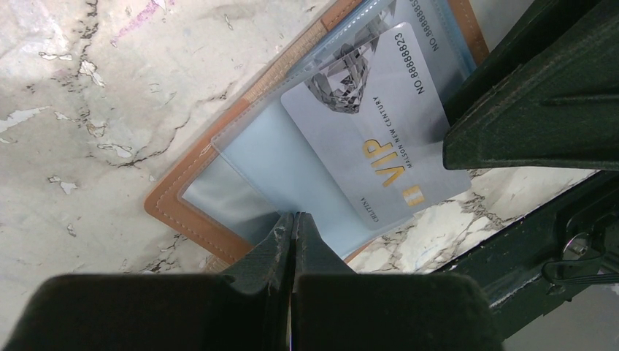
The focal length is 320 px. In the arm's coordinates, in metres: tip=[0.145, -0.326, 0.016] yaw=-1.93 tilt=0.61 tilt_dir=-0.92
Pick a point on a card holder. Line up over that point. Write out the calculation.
Card holder: pixel (212, 201)
Spot straight below the gripper: (293, 213)
Error right in the image ≈ -0.037 m
Error up in the image ≈ 0.013 m
Image right, in the arm's axes = (cos(yaw), sin(yaw)) = (cos(-1.93), sin(-1.93)) = (-0.352, -0.936)
Image up, in the arm's axes = (-sin(yaw), cos(yaw)) = (0.936, -0.352)
Move = error right × image right + error up × image up = -0.037 × (-0.352, -0.936) + 0.013 × (0.936, -0.352) = (0.025, 0.030) m
Target = tip + move = (0.145, -0.326) + (0.025, 0.030) = (0.170, -0.296) m
Distance to move = √(0.025² + 0.030²) = 0.039 m
Lined up before moving (within 0.02 m)? 0.039 ≥ 0.02, so no
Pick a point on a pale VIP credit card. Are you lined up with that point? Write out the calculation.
Pale VIP credit card: pixel (364, 109)
Spot straight below the gripper: (293, 213)
Error right in the image ≈ 0.027 m
Error up in the image ≈ 0.052 m
Image right, in the arm's axes = (cos(yaw), sin(yaw)) = (cos(-1.93), sin(-1.93)) = (-0.352, -0.936)
Image up, in the arm's axes = (-sin(yaw), cos(yaw)) = (0.936, -0.352)
Move = error right × image right + error up × image up = 0.027 × (-0.352, -0.936) + 0.052 × (0.936, -0.352) = (0.039, -0.044) m
Target = tip + move = (0.145, -0.326) + (0.039, -0.044) = (0.184, -0.370) m
Distance to move = √(0.039² + (-0.044)²) = 0.059 m
Lined up (within 0.02 m)? 0.059 ≥ 0.02, so no
